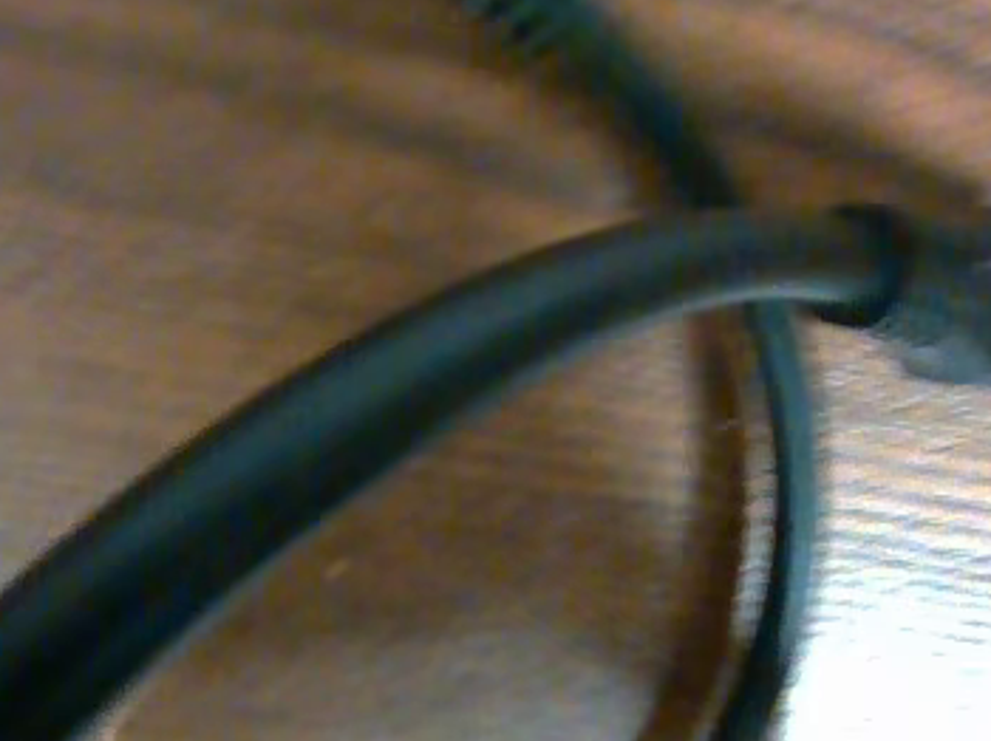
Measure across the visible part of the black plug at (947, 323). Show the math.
True span ≈ 1.7 cm
Edges: (938, 381), (963, 222)
Span in the image = √((963 − 938)² + (381 − 222)²) = 161 px
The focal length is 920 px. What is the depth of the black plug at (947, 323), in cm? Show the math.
Depth = focal length × true span / span in the image = 920 × 1.7 / 161 = 9.7 cm
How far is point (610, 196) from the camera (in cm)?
9.3
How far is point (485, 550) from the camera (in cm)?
10.0
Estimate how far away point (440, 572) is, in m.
0.100
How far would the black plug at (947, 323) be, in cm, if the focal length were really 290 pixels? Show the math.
Depth = focal length × true span / span in the image = 290 × 1.7 / 161 = 3.1 cm
